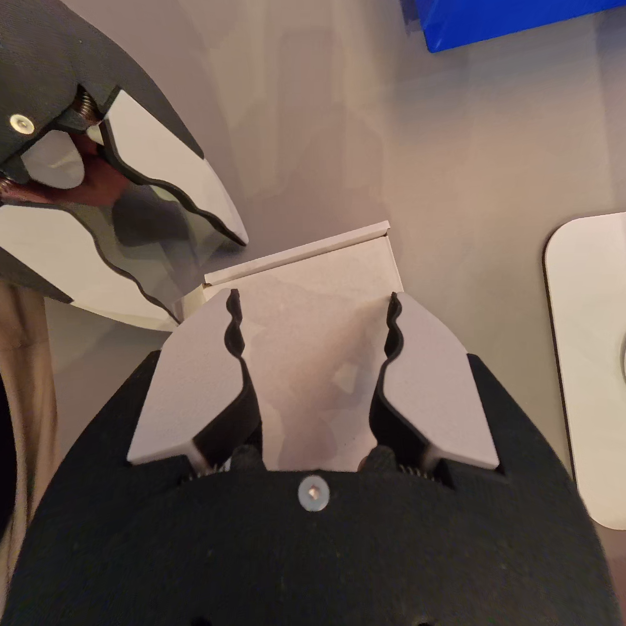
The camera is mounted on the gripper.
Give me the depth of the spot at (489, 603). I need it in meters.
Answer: Approx. 0.038 meters
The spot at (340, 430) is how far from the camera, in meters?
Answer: Approx. 0.139 meters
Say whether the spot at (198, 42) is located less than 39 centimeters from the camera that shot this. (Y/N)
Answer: Y
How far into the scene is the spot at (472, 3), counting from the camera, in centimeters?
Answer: Approx. 16.0 centimeters
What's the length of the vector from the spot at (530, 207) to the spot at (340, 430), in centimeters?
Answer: Approx. 21.1 centimeters
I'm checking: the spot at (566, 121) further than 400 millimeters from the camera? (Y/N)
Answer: N
